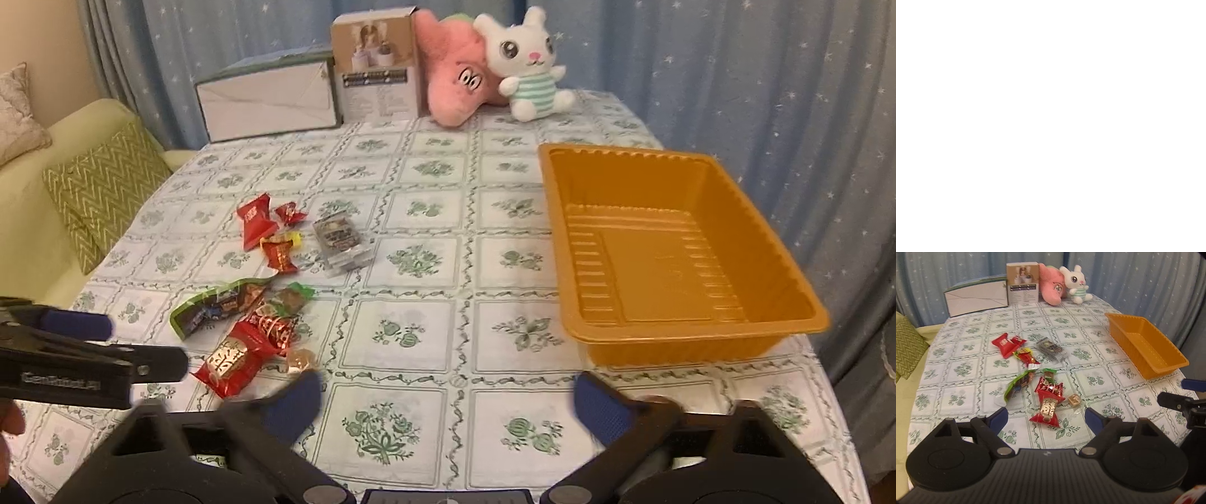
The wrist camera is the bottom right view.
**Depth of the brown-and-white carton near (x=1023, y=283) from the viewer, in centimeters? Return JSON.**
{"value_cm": 50.7}

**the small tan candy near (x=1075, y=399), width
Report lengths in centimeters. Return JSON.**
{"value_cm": 2.4}

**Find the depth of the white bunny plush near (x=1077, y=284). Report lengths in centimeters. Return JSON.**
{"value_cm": 53.6}

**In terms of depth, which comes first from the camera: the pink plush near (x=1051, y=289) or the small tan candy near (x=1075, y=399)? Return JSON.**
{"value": "small tan candy"}

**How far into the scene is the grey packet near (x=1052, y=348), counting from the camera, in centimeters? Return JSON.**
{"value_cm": 34.4}

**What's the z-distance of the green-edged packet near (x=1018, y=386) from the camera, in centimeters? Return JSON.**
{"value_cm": 26.6}

